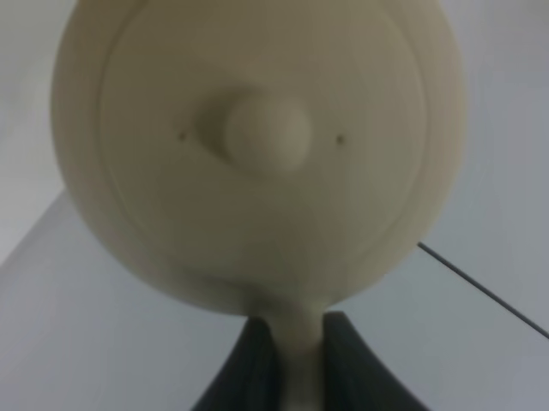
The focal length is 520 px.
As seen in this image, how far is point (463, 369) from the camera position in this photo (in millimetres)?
288

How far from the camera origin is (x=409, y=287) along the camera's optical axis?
0.961 ft

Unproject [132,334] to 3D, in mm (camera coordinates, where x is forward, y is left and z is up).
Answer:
(285, 77, -69)

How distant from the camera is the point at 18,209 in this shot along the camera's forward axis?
0.237 metres

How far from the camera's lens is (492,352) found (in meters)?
0.284

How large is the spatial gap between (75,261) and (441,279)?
0.201 metres

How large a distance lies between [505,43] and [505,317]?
14.6 centimetres

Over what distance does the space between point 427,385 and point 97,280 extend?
0.635 ft

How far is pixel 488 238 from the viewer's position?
0.281m

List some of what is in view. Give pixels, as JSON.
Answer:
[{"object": "brown teapot", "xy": [258, 145]}]

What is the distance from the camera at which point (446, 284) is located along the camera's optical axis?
289 mm

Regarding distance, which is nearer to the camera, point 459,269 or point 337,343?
point 337,343

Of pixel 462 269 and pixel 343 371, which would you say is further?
pixel 462 269

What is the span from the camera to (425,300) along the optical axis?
11.46 inches

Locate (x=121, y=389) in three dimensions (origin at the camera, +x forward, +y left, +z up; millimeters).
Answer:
(284, 83, -98)

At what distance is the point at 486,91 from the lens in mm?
276

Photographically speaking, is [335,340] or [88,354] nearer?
[335,340]

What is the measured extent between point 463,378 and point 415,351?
0.029 meters
